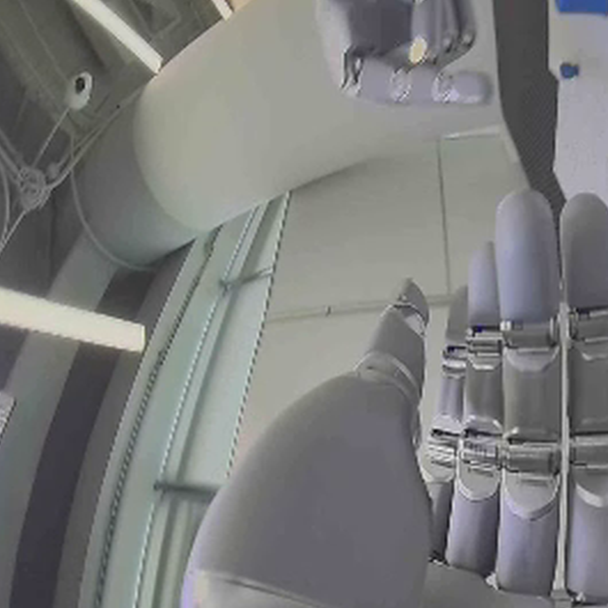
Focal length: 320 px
The range from the camera to the spot at pixel (411, 145) is 1.51 m.
The range from the camera to the spot at pixel (437, 258) is 1.14 m.
The range from the camera to the spot at pixel (159, 359) is 1.77 m.
The range from the camera to the spot at pixel (180, 159) is 1.44 m.
The range from the camera to the spot at pixel (129, 278) is 1.88 m.
The range from the camera to the spot at pixel (235, 157) is 1.43 m.
